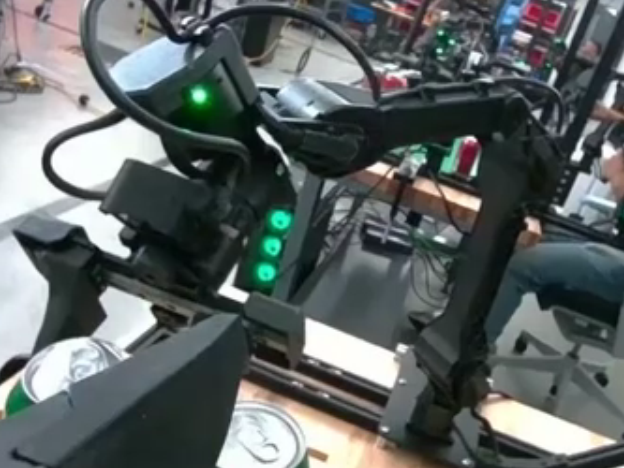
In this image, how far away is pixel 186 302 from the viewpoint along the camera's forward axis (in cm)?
39.1

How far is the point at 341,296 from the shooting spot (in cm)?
255.3

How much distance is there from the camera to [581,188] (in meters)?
2.089

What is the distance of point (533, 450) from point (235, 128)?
0.604 meters

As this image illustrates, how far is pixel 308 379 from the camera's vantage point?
0.814 metres

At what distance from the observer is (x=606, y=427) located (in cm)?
224.0

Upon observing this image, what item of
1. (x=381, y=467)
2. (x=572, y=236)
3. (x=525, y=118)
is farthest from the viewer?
(x=572, y=236)

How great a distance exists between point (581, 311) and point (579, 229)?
0.333 m

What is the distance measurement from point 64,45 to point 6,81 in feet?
4.060

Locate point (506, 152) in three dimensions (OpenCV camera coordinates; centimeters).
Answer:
(19.3, -8.1, 58.1)

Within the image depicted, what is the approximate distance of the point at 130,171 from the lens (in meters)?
0.366

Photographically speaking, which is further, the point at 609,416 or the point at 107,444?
the point at 609,416

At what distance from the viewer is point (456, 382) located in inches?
27.37

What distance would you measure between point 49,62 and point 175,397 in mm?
4957

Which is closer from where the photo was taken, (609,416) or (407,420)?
(407,420)

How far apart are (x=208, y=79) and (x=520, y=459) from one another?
61.5 centimetres

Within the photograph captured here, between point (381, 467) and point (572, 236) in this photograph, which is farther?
point (572, 236)

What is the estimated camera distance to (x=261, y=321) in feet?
1.179

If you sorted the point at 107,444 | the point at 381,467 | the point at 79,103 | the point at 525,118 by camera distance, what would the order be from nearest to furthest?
the point at 107,444 → the point at 525,118 → the point at 381,467 → the point at 79,103

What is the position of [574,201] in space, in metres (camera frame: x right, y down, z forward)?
(0.950, -0.120, 2.085)

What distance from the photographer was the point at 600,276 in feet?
6.008

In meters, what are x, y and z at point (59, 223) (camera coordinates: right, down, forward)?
(-0.150, -0.006, 0.395)

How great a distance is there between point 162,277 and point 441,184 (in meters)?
1.499
